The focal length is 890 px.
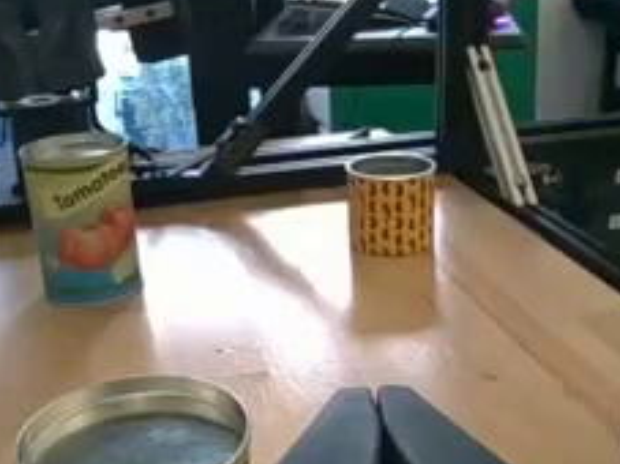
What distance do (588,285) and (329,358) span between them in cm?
18.9

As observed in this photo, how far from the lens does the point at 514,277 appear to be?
58.6 cm

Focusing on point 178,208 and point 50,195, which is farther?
point 178,208

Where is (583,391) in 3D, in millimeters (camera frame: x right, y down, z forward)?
(138, 82, 450)

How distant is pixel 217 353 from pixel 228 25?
73.4 cm

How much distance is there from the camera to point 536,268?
595mm

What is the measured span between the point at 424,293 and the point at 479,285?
3.7 centimetres

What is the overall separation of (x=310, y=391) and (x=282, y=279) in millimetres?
147

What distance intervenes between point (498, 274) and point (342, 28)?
270mm

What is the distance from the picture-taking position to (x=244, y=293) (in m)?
0.578

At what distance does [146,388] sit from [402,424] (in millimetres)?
196

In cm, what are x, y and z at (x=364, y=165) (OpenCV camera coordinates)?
(4.0, -4.9, 66.2)

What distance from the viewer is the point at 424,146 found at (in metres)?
0.839

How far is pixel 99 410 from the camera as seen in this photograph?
0.875 feet

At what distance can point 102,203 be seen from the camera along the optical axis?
55.5 cm

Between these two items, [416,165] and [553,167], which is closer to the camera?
[416,165]

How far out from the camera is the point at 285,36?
3.852 feet

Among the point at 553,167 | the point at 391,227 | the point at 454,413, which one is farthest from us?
the point at 553,167

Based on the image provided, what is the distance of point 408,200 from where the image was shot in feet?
2.048

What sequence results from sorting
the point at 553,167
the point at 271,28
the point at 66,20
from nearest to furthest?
the point at 66,20 < the point at 553,167 < the point at 271,28

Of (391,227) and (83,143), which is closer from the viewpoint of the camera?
(83,143)

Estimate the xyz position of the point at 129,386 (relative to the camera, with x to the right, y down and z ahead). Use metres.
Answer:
(-0.057, 0.049, 0.275)

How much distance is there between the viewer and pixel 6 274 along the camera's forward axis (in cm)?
62.3
